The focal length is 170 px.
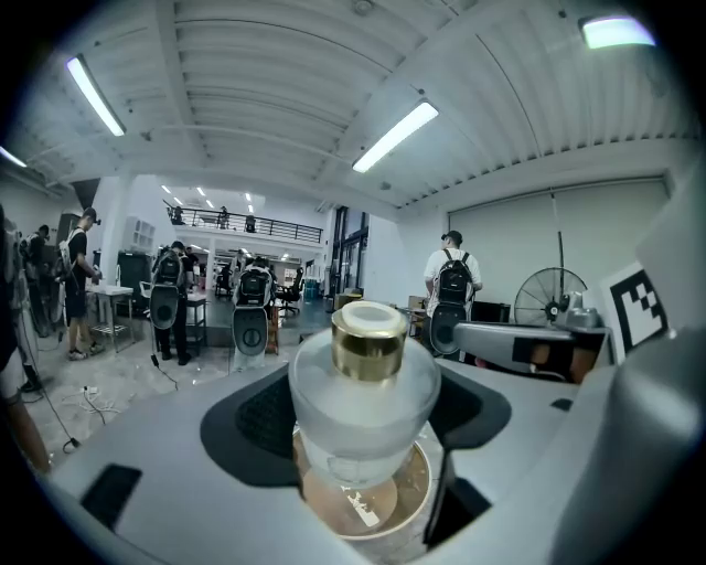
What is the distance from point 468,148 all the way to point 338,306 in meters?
4.401

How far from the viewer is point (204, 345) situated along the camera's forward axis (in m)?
1.889

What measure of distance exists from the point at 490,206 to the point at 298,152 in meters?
2.979

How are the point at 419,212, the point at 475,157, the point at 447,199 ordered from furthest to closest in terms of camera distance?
the point at 419,212, the point at 447,199, the point at 475,157

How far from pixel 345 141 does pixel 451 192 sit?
1.923 meters

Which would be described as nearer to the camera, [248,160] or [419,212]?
[248,160]

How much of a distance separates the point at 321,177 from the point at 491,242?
9.271 feet

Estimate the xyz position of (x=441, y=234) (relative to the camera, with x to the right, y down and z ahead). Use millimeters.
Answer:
(1536, -823, 2674)

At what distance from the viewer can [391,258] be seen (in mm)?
3808

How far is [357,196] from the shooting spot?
3.038m

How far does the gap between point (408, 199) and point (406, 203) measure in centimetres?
19.9

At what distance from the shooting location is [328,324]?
10.720 ft

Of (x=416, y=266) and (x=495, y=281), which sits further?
(x=416, y=266)

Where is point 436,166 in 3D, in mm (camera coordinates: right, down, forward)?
(1170, -1647, 1959)

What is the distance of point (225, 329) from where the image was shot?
6.892ft

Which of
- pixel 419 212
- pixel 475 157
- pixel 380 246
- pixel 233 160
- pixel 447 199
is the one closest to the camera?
pixel 475 157

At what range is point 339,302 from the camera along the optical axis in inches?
185.16

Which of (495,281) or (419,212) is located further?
(419,212)

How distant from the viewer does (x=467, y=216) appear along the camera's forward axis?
2.411 m

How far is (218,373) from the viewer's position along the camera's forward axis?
1423mm

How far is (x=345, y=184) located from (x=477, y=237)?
2.412m

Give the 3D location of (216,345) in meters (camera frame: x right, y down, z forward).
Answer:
(-2.087, 0.985, 2.014)

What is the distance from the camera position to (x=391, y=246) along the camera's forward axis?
12.509 feet
